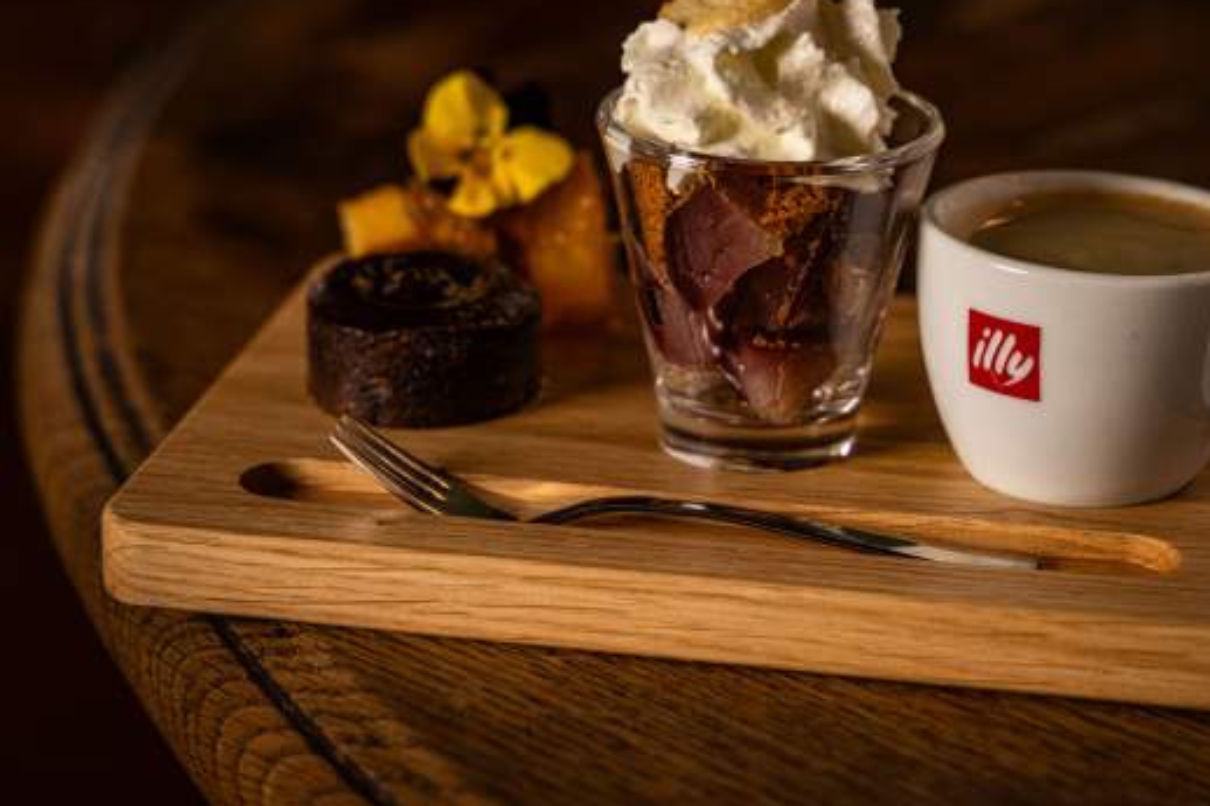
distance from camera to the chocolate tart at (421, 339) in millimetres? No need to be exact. 594 millimeters
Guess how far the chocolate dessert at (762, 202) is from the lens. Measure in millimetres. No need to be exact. 553 millimeters
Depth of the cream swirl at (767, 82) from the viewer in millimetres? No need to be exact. 566 millimeters
